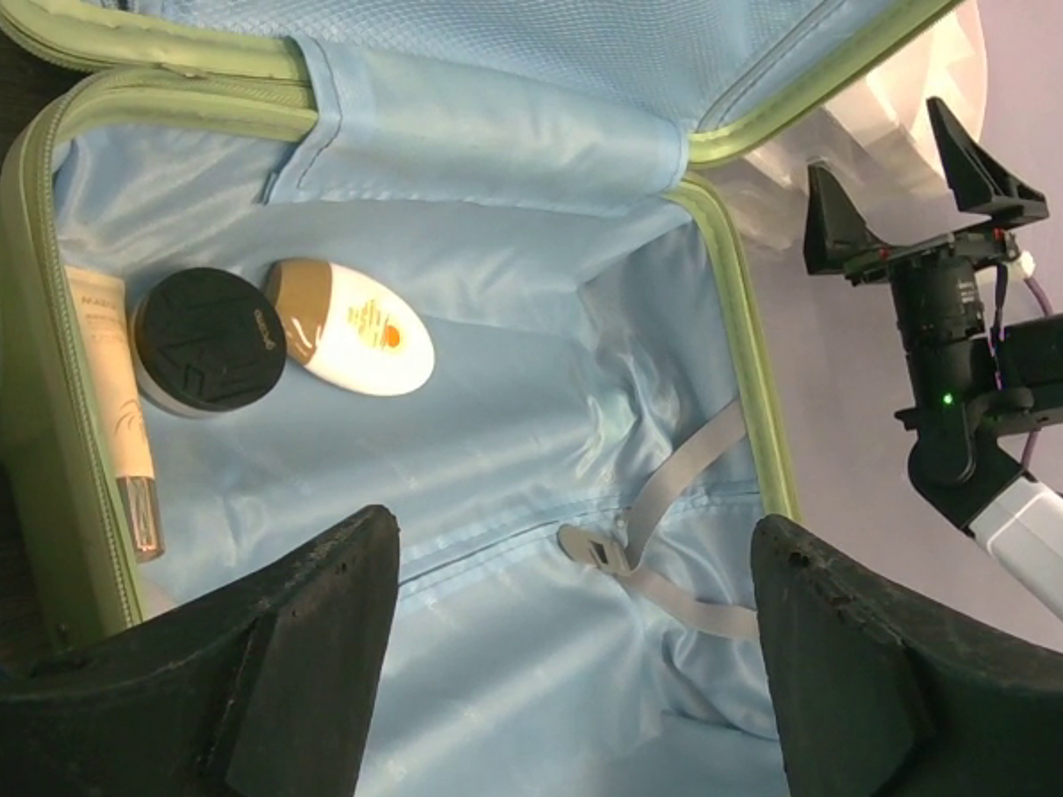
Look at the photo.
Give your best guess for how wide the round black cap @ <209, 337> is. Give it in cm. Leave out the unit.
6.3
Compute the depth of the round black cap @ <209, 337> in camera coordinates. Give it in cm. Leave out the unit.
33.0
